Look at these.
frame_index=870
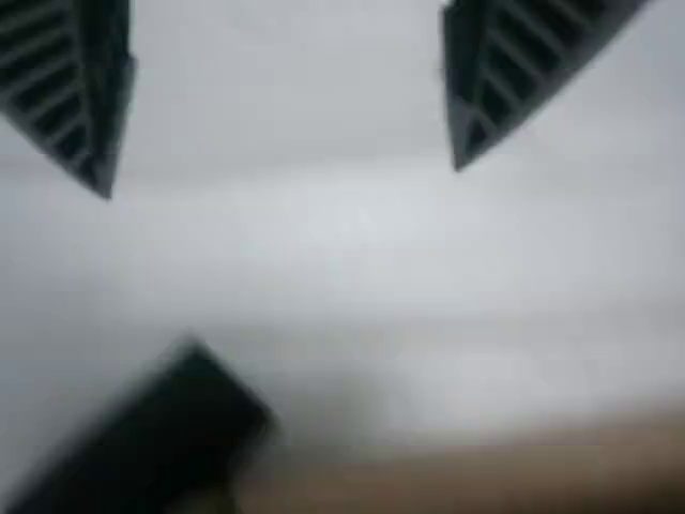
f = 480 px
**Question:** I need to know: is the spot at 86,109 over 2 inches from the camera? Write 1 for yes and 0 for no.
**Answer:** 1

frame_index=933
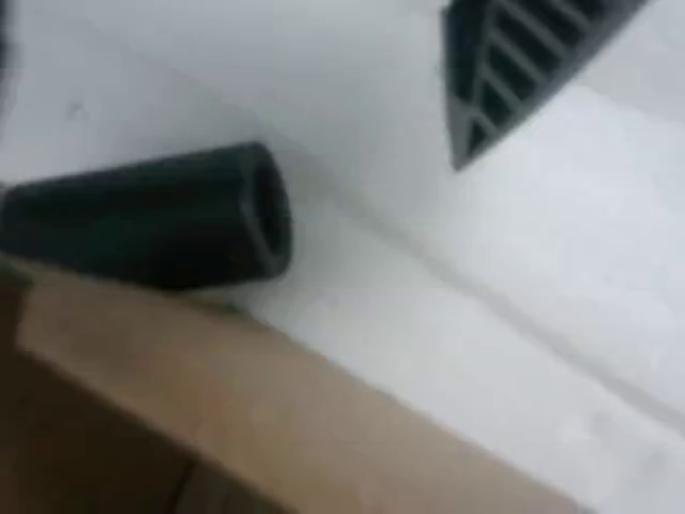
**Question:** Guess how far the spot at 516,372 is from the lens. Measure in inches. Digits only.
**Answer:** 5.6

